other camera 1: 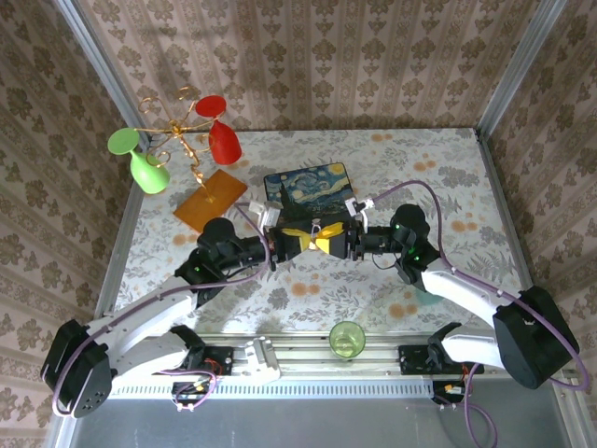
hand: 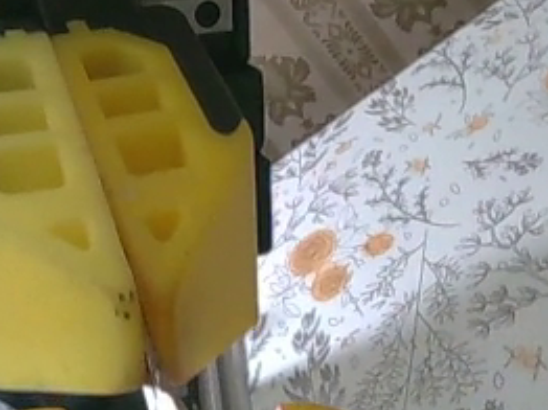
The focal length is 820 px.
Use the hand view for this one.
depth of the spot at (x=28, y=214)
105 millimeters.
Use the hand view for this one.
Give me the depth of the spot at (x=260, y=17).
Close to 717 millimeters.
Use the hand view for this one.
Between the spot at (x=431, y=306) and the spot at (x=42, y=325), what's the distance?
Estimated: 384 millimeters.
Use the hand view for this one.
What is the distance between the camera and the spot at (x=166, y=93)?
Somewhere near 130 millimeters.
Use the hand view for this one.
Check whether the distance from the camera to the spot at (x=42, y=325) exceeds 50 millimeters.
yes
